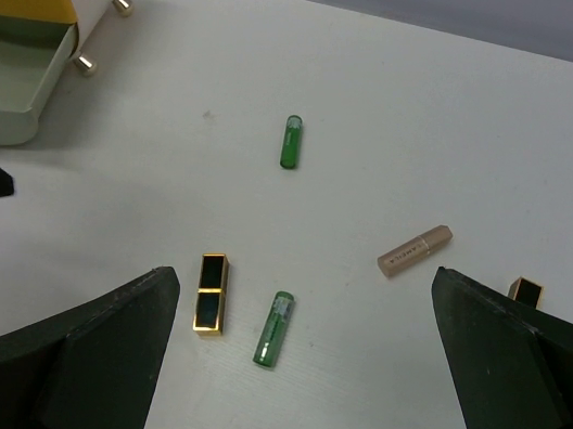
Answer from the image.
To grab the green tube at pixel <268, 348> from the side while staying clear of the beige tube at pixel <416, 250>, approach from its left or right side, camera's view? Left.
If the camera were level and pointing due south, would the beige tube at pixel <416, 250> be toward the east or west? West.
